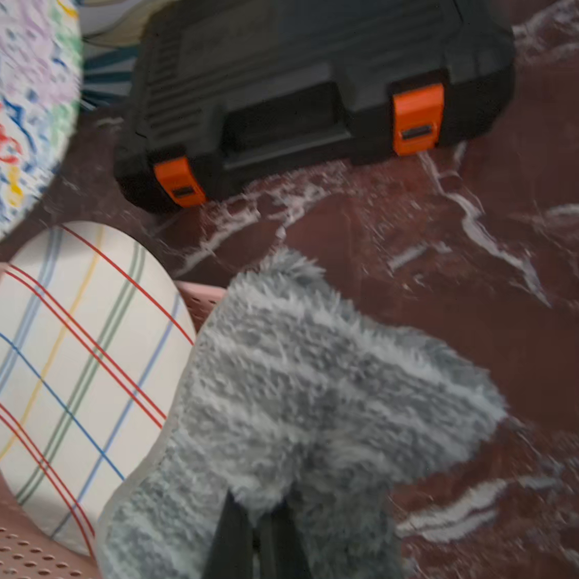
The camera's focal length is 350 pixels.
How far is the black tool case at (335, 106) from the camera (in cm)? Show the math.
Actual size ≈ 35.7 cm
Edge pixels: (130, 106), (504, 106)
Size in pixels = 504 − 130 = 374 px
Depth = focal length × actual size ÷ size in pixels = 350 × 35.7 ÷ 374 = 33.4 cm
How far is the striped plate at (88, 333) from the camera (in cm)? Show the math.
Actual size ≈ 25.0 cm
Edge pixels: (18, 499), (130, 237)
Size in pixels = √((130 − 18)² + (499 − 237)²) = 285 px
Depth = focal length × actual size ÷ size in pixels = 350 × 25.0 ÷ 285 = 30.7 cm
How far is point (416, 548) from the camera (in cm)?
22.0
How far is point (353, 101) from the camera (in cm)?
28.7
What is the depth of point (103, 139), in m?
0.52
